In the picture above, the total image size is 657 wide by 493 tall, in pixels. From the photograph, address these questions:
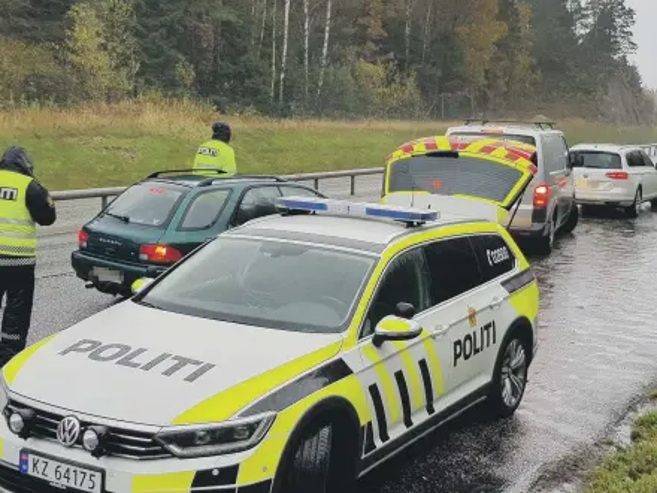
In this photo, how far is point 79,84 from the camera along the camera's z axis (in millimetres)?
44446

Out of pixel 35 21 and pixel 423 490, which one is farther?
pixel 35 21

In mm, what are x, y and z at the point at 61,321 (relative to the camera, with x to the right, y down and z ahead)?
(-2710, 769, 9647)

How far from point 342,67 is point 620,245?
41.6m

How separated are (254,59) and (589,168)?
3246cm

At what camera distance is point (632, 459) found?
630 centimetres

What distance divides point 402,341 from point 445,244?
4.06 ft

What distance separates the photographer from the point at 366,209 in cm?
655

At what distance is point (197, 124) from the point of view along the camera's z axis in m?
35.0

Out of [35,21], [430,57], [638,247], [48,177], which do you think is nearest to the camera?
[638,247]

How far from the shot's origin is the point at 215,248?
20.6ft

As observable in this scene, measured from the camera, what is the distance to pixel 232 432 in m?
4.27

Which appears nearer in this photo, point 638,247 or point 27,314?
point 27,314

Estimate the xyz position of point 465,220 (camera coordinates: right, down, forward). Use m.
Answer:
(1.02, -0.19, 6.97)

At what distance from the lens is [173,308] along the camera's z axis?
5.65 metres

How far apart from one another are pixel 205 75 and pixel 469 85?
95.1 ft

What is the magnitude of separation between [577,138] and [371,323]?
74.9 metres

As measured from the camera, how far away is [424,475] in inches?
235

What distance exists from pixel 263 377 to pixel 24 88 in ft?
134

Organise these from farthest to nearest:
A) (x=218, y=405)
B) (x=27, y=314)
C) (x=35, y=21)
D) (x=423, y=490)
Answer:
(x=35, y=21)
(x=27, y=314)
(x=423, y=490)
(x=218, y=405)

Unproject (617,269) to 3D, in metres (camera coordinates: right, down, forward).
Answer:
(4.56, 0.36, 14.69)

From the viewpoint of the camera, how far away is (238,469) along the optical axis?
4.22 meters

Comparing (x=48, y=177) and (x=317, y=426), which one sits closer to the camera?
(x=317, y=426)
